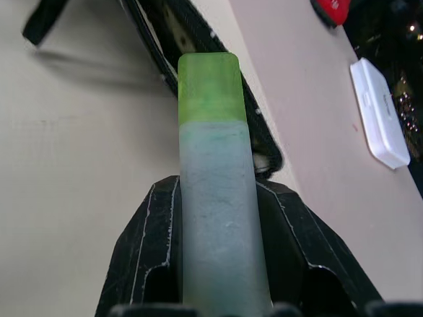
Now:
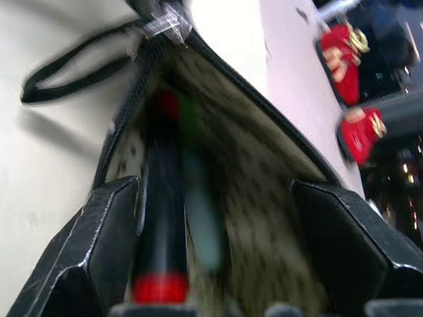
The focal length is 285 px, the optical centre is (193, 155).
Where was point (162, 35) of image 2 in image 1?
out of view
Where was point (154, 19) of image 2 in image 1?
out of view
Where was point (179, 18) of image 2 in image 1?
out of view
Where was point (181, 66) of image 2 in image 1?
out of view
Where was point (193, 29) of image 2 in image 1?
out of view
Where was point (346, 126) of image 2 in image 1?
out of view
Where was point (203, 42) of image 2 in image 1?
out of view
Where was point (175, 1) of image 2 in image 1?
out of view
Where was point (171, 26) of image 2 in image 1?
out of view
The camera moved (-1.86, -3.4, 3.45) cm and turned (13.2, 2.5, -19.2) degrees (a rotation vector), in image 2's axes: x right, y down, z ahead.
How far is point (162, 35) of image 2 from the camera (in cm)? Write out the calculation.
In image 1: out of view, so can't triangulate
Depth by eye ≈ 9.5 cm
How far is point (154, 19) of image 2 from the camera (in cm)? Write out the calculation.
In image 1: out of view, so can't triangulate
Depth by eye ≈ 9.5 cm
